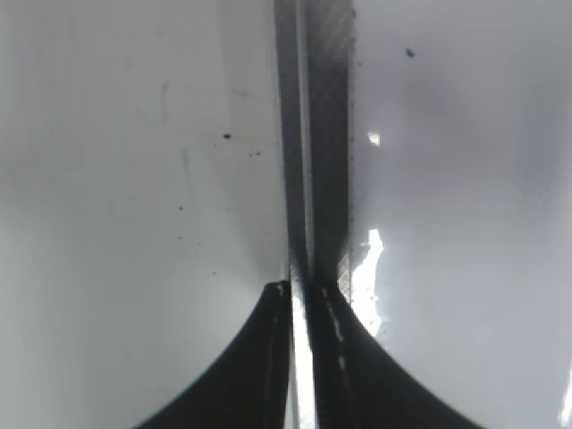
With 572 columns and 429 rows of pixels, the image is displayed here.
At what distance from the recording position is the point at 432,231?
11.7cm

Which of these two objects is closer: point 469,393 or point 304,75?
point 304,75

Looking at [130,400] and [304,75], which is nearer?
[304,75]

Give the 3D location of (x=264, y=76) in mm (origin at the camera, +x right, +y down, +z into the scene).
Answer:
(-5, -29, 104)

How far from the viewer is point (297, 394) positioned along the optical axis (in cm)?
14.1

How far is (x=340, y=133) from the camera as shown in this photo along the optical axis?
0.108 m

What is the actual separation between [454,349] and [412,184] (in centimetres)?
5.4

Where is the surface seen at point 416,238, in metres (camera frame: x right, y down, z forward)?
(0.035, 0.010, 0.118)

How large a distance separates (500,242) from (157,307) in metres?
0.099

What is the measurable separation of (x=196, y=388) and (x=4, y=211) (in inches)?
3.33

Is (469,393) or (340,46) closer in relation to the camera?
(340,46)

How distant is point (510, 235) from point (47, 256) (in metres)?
0.128

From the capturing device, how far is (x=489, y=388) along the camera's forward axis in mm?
137

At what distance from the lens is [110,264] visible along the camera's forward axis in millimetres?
127

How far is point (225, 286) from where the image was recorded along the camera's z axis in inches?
5.05

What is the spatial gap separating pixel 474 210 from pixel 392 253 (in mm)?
24

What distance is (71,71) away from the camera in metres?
0.106

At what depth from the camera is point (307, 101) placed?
105 mm

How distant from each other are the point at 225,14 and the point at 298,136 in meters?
0.032

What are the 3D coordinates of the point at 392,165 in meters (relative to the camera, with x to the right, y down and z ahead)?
(0.027, -0.009, 0.111)

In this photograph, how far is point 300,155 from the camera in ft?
0.363
